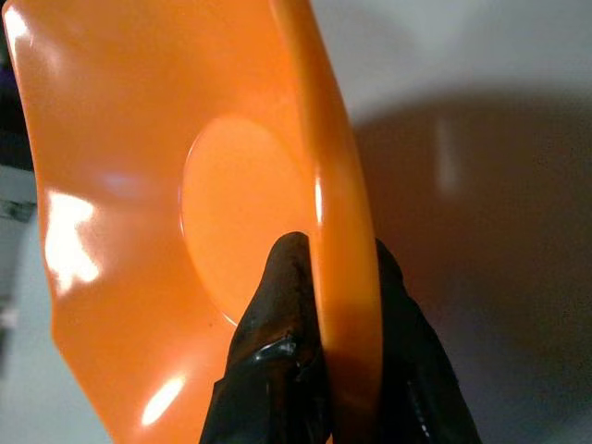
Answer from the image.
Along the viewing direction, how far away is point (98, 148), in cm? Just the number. 17.6
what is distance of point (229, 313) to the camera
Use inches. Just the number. 6.9
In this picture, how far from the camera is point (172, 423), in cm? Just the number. 16.3
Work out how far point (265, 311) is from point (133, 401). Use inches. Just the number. 5.7
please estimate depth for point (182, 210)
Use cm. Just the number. 18.3
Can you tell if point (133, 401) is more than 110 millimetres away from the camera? yes
